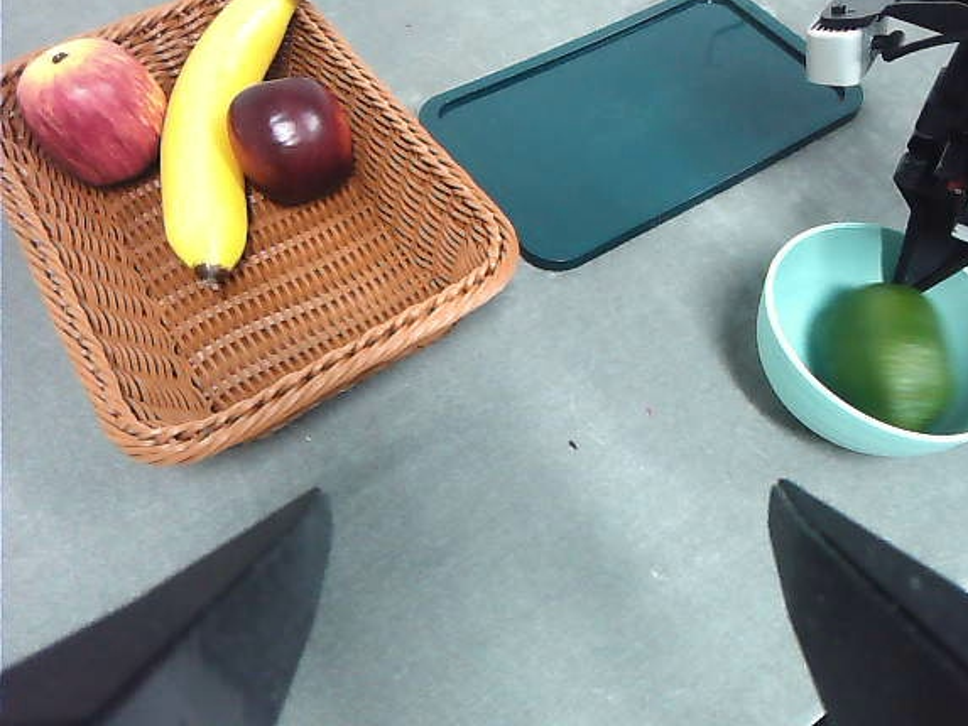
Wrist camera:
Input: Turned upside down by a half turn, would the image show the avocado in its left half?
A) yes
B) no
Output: A)
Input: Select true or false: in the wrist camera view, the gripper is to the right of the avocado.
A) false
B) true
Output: A)
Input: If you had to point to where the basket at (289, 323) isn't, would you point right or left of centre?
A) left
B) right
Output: B)
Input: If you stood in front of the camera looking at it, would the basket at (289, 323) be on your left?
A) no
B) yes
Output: A)
